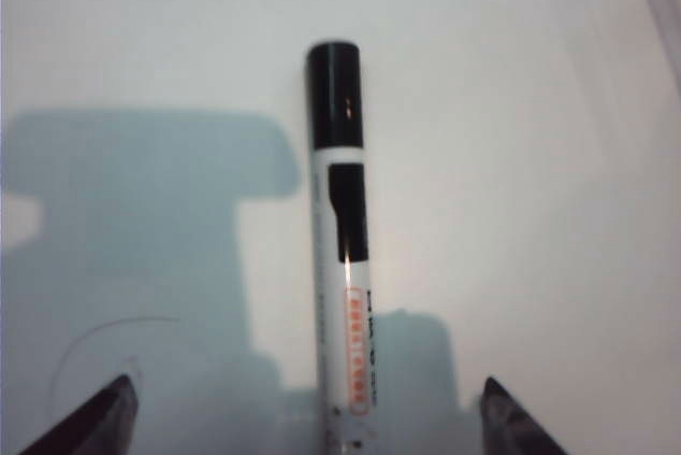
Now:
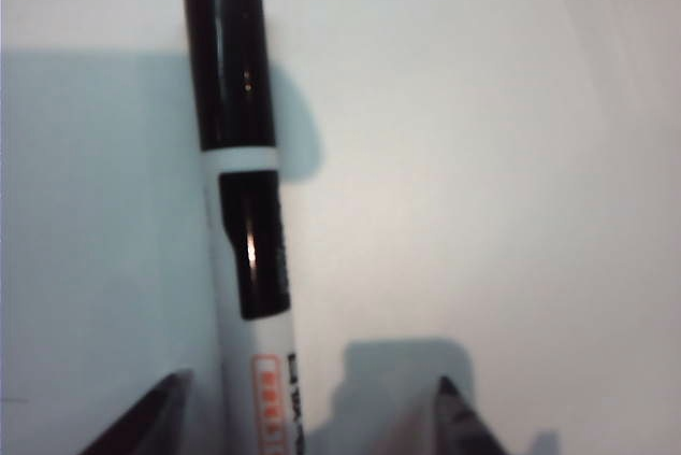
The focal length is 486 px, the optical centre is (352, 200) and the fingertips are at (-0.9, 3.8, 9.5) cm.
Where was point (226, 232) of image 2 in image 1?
[331, 204]
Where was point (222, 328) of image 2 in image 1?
[324, 269]
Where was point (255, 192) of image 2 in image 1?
[347, 179]
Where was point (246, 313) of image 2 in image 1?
[341, 258]
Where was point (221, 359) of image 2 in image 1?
[319, 292]
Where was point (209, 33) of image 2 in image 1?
[325, 75]
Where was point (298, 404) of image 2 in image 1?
[372, 327]
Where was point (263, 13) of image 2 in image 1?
[360, 61]
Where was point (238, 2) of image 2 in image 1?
[346, 55]
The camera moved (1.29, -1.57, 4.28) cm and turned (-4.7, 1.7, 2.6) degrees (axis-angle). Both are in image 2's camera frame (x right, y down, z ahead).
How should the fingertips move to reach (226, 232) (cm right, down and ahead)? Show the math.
Match in image 1: (331, 204)
Lens distortion: small
Corrected for the turn = (331, 204) rotated by (4.7, -1.7, -2.6) degrees = (316, 165)
Parallax in x = 316 - 226 = 90 px
Pixels from centre = 316 - 352 = -36 px
Depth = (focal length * move right - pixels from centre * move ahead) / parallax = (486 * 1.29 - (-36) * 4.28) / 90 = (626.94 - (-154.08)) / 90 = 781.02 / 90 = 8.7 cm
Right of the camera = (x - centre x) * depth / focal length = (226 - 352) * 8.7 / 486 = -2.3 cm
Down from the camera = (y - centre y) * depth / focal length = (232 - 200) * 8.7 / 486 = 0.6 cm
From the fingertips = (right, down, depth) - fingertips = (-2.3, 0.6, 8.7) - (-0.9, 3.8, 9.5) = (-1.4, -3.2, -0.8) cm
Between the fingers? no
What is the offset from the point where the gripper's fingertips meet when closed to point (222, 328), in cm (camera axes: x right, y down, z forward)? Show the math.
Match in image 1: (324, 269)
Lens distortion: small
Corrected for the turn = (324, 269) rotated by (4.7, -1.7, -2.6) degrees = (312, 230)
Parallax in y = 230 - 328 = -98 px
Pixels from centre = 230 - 200 = 30 px
Depth = (focal length * move down - pixels from centre * move ahead) / parallax = (486 * (-1.57) - 30 * 4.28) / (-98) = (-763.02 - 128.4) / (-98) = -891.42 / (-98) = 9.1 cm
Right of the camera = (x - centre x) * depth / focal length = (222 - 352) * 9.1 / 486 = -2.4 cm
Down from the camera = (y - centre y) * depth / focal length = (328 - 200) * 9.1 / 486 = 2.4 cm
From the fingertips = (right, down, depth) - fingertips = (-2.4, 2.4, 9.1) - (-0.9, 3.8, 9.5) = (-1.5, -1.4, -0.4) cm
Between the fingers? maybe
